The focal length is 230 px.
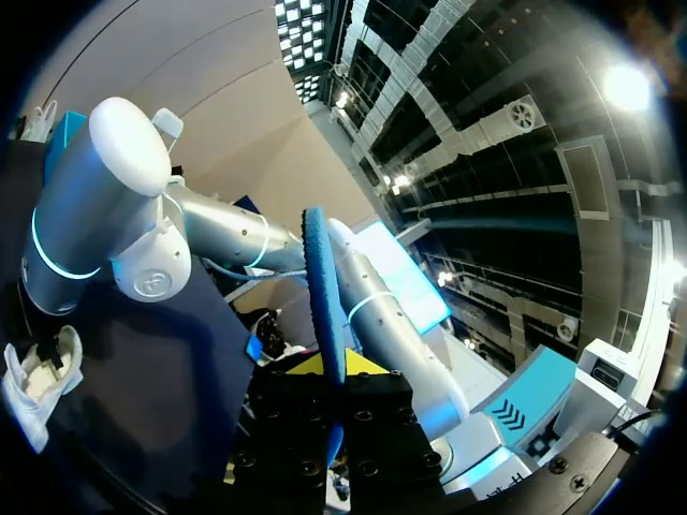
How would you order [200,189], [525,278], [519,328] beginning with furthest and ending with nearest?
[519,328] > [525,278] > [200,189]

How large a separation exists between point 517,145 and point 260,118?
4.45 m

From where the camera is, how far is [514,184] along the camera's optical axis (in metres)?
3.56

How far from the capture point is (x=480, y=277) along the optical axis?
6177 millimetres

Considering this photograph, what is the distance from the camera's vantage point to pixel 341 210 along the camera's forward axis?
7.297ft

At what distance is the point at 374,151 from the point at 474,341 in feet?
26.42

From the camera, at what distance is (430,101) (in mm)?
3797

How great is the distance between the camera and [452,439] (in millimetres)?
359

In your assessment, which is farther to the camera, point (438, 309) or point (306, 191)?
point (306, 191)

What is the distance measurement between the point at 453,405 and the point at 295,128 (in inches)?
104.94

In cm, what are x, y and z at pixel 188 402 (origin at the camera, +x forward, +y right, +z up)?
(38.7, -37.9, -34.8)

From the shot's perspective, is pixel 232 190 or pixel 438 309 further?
pixel 232 190

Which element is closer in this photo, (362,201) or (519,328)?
(362,201)

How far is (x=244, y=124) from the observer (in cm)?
195.2

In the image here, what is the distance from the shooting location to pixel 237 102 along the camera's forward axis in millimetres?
1726

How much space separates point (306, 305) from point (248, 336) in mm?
1150

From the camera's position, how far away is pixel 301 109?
6.965 ft

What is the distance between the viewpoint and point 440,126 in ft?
13.58

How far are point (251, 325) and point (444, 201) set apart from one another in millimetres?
6172

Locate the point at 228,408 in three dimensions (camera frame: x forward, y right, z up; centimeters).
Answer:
(50.9, -33.5, -43.0)

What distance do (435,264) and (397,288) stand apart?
7034mm

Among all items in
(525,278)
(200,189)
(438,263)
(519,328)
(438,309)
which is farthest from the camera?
(438,263)

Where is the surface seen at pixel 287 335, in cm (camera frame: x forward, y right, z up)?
(200.6, -50.6, -67.8)
